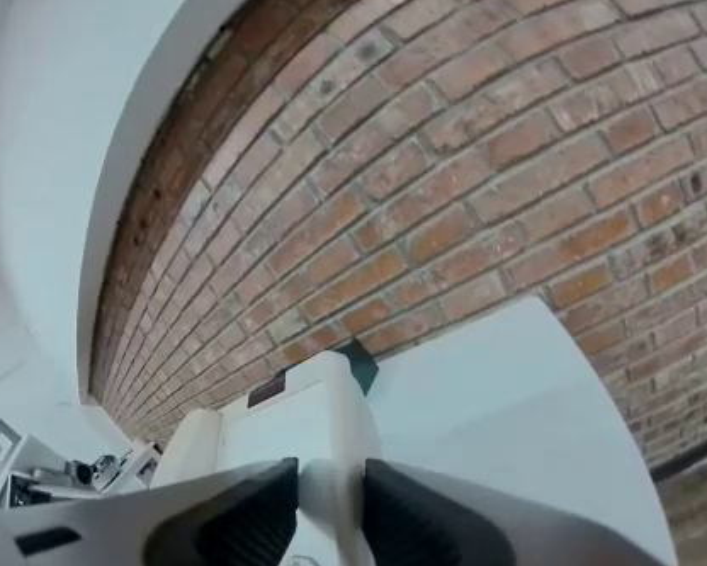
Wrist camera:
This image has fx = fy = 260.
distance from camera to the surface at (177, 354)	0.754 meters
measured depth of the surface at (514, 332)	0.338 meters
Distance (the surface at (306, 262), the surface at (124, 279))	0.733 meters
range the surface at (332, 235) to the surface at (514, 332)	0.332 meters
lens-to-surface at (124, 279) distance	0.715 meters
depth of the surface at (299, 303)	0.531 meters
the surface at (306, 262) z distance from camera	0.496 meters
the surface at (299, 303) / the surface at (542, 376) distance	0.438 meters
